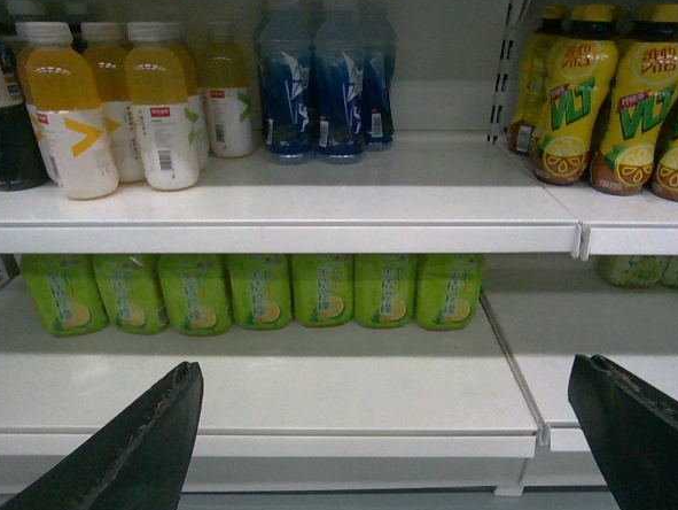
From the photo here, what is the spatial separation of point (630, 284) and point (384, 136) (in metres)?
0.535

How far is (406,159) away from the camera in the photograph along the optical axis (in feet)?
2.269

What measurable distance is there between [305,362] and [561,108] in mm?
480

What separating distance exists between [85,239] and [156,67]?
20.4cm

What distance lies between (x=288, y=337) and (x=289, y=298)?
62mm

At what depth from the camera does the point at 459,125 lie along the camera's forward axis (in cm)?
78.6

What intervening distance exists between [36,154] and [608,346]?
85.1cm

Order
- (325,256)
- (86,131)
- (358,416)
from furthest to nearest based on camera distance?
1. (325,256)
2. (358,416)
3. (86,131)

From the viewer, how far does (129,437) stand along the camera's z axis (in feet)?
0.238

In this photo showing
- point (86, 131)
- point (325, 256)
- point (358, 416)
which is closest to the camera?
point (86, 131)

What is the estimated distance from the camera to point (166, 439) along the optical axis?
8.1cm

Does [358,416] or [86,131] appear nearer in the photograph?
[86,131]

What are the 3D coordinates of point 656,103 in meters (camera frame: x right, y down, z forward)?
(0.353, -0.168, 0.507)

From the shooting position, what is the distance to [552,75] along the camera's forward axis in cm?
56.4

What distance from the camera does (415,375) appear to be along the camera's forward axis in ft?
2.143

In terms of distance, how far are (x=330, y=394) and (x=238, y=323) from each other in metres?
0.208

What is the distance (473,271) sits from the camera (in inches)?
27.20

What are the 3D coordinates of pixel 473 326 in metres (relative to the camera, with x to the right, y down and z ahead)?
(0.220, 0.118, 0.746)

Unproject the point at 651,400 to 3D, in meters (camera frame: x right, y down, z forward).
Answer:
(0.057, 0.027, 0.082)

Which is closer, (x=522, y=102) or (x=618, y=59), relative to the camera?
(x=618, y=59)

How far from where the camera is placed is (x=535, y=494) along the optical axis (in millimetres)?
670

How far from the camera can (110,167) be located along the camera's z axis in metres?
0.548

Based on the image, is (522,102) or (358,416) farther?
(522,102)
